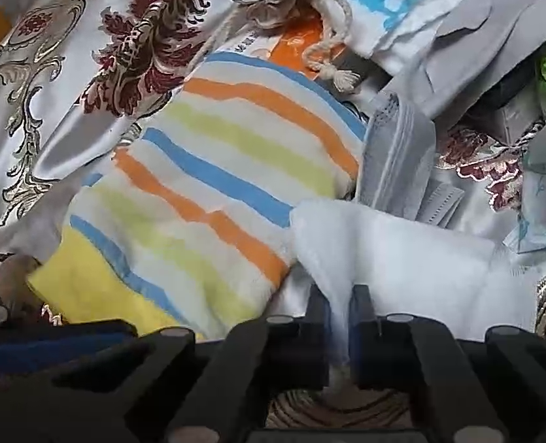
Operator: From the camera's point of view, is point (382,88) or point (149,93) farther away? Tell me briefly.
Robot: Measured from the camera, the farther of point (149,93) and point (382,88) is point (149,93).
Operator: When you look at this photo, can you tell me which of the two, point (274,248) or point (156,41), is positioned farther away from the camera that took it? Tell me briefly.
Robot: Looking at point (274,248) and point (156,41), the one further back is point (156,41).
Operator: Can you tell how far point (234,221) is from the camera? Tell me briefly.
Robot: Seen from the camera, point (234,221) lies at a depth of 227 millimetres.
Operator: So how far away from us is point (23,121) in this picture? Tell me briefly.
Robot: Along the camera's viewing axis, point (23,121) is 345 millimetres out.
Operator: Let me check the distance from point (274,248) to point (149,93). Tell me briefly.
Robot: From point (274,248) to point (149,93) it is 205 millimetres.
